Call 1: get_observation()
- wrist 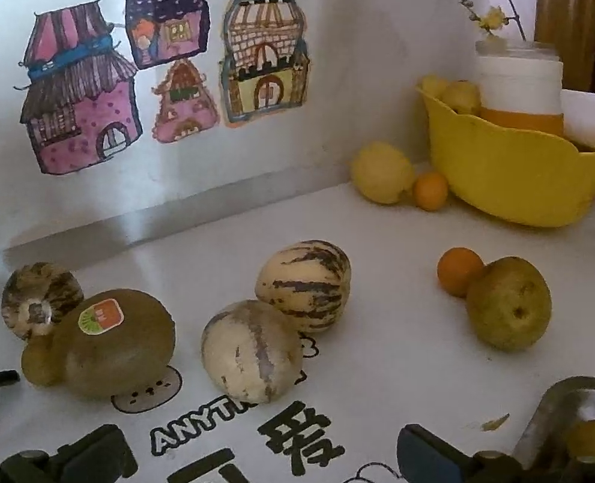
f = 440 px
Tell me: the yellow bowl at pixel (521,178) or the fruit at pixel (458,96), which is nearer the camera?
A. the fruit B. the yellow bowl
B.
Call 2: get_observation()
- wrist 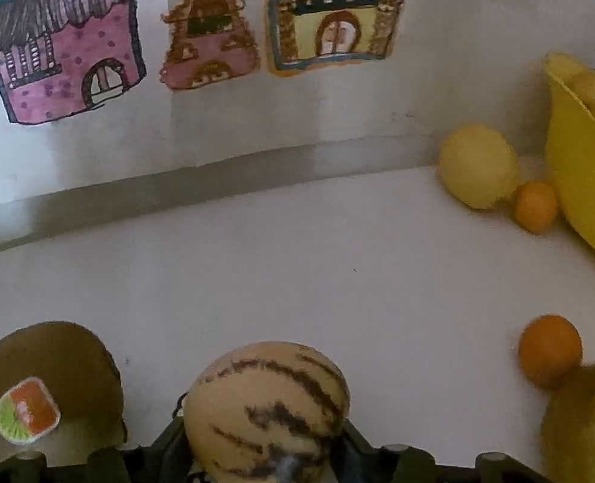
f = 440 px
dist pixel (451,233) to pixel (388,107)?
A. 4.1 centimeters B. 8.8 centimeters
B.
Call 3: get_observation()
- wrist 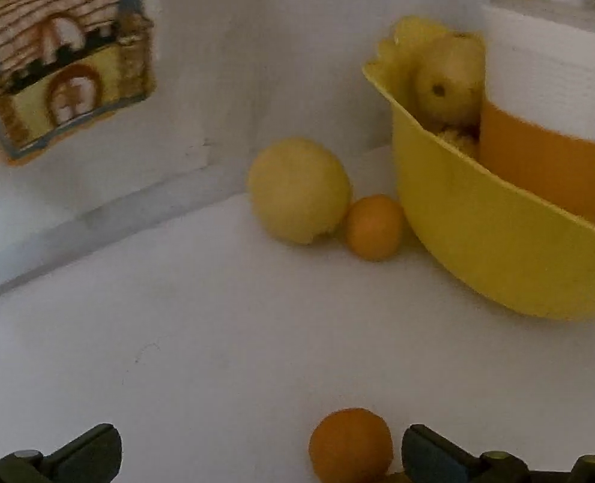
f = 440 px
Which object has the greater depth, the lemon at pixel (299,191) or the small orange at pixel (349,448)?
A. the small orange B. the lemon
B.
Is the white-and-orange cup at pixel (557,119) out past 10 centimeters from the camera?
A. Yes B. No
A.
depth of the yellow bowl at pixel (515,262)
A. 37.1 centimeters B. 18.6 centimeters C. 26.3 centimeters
B.
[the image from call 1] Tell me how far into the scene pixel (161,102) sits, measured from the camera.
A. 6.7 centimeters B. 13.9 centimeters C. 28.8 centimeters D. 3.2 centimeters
C.
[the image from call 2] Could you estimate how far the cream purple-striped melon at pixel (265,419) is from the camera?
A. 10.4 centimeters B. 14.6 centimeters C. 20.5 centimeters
A.
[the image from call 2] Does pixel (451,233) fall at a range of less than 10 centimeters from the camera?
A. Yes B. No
B.
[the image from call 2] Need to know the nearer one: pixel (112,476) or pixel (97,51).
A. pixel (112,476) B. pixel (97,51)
A.
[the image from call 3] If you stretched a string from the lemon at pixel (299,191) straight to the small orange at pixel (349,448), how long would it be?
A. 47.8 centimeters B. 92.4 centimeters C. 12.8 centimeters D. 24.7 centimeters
C.
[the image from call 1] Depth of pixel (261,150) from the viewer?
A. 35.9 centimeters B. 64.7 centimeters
A.
